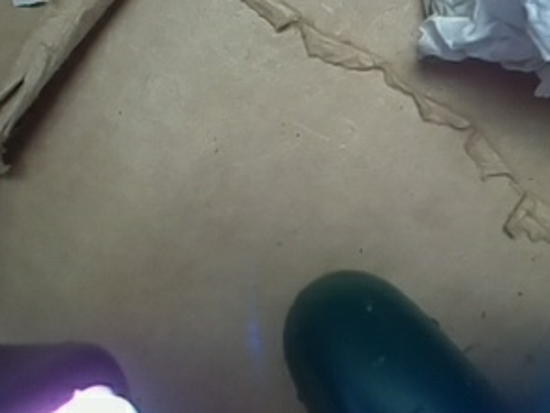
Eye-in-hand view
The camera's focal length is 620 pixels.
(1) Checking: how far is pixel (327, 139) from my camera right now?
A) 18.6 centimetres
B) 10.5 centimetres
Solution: B)
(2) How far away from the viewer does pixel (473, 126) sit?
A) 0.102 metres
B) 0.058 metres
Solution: A)
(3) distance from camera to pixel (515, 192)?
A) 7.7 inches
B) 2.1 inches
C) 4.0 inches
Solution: C)
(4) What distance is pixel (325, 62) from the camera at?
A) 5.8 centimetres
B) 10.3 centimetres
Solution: B)
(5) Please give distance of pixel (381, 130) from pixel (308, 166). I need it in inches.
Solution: 0.5 inches
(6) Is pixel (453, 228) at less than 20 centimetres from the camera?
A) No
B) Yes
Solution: B)
